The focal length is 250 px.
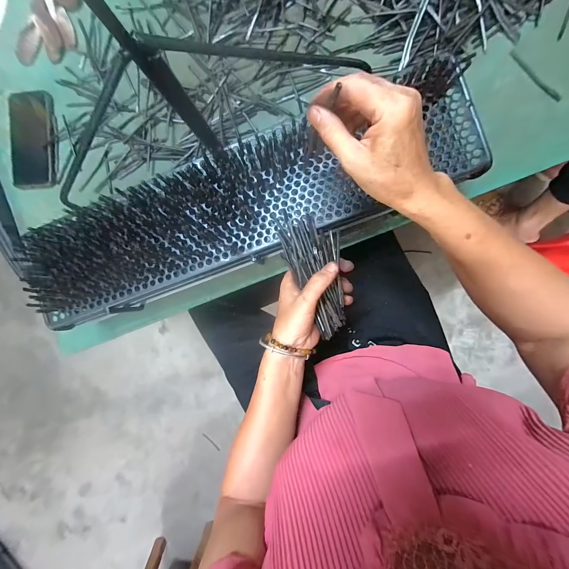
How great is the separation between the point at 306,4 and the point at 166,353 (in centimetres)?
114.4

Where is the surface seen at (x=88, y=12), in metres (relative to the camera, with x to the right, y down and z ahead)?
(-0.334, -0.465, 0.432)

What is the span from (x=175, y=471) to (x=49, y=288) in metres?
1.239

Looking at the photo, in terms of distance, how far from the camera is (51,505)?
47.79 inches

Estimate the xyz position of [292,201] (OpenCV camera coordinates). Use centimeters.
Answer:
(1.0, -10.4, 31.8)

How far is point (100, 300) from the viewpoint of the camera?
34.6 cm

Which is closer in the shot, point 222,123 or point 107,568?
point 222,123

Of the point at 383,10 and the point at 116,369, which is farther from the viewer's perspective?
the point at 116,369

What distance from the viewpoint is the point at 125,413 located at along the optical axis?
1.094m

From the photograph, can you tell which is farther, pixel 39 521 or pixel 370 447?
pixel 39 521

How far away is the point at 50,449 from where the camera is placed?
45.78 inches

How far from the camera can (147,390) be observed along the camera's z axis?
1100mm

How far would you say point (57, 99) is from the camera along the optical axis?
1.464 feet

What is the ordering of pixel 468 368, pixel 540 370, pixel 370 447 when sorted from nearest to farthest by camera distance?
pixel 370 447 → pixel 540 370 → pixel 468 368

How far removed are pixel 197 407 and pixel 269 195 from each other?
1081mm

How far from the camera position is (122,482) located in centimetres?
121.2

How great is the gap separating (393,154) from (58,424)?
5.195 feet

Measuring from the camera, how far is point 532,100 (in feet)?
1.191

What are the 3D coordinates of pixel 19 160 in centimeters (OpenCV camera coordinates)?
(-47.5, -22.2, 45.4)

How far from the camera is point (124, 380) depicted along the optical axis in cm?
106.6

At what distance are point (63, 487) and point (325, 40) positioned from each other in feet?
6.268

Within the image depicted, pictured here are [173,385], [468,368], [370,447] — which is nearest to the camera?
[370,447]

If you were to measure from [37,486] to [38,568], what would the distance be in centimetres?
46.1
